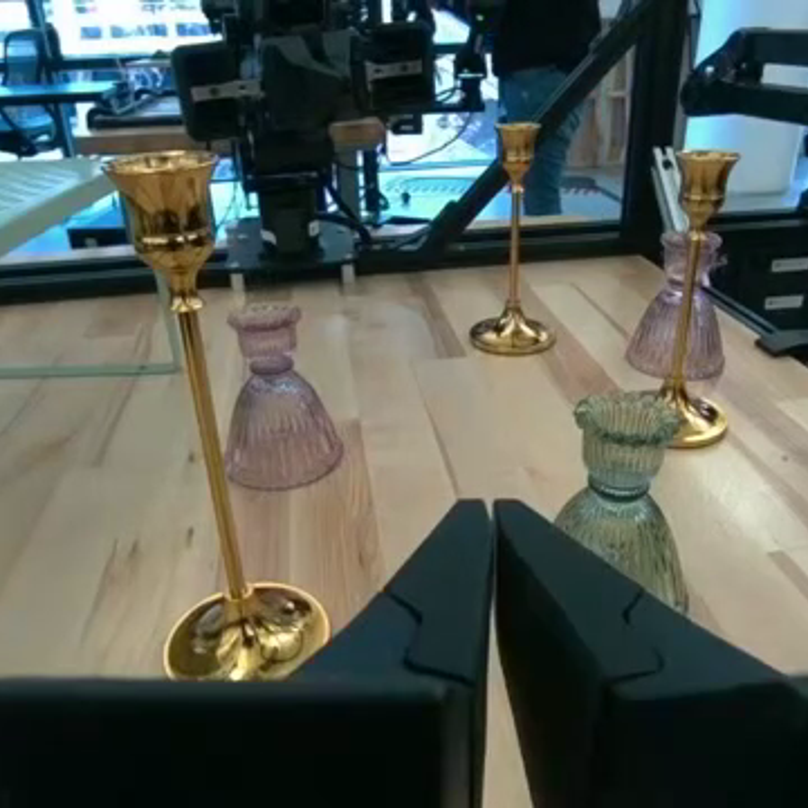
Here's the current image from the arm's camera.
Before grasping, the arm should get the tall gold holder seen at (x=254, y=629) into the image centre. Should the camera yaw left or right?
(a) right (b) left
b
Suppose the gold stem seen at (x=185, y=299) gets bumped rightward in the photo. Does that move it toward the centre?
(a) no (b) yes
b
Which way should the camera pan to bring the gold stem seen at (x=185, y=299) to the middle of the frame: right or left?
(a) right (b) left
b
